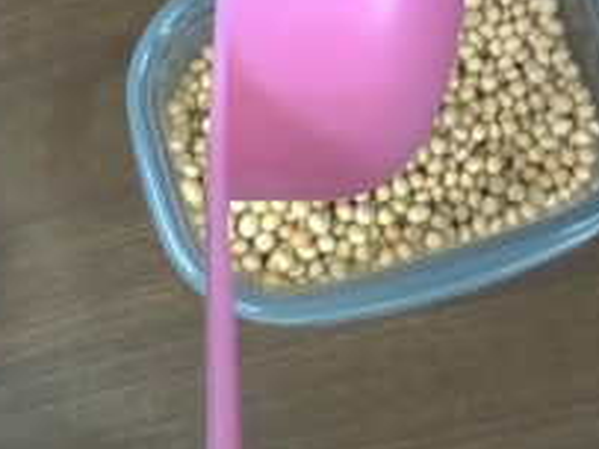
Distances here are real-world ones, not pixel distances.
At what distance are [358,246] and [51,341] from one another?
0.14m

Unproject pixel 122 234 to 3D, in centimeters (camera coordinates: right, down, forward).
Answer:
(-7.1, 0.4, 37.6)

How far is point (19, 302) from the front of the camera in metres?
0.38

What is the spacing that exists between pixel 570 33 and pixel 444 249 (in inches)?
3.31

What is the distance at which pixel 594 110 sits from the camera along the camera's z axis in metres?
0.32

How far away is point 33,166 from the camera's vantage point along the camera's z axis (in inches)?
15.01

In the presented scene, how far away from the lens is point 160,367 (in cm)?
37.0

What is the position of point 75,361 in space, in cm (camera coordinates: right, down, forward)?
(-8.9, 5.4, 37.2)

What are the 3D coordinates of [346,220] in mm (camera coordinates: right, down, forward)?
(15, -1, 312)

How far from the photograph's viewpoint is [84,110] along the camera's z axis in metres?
0.38

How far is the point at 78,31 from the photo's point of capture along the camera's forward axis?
386 millimetres

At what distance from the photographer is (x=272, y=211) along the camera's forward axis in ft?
1.02

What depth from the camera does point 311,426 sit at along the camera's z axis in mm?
364

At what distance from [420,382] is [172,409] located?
95 millimetres

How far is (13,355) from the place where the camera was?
14.73 inches
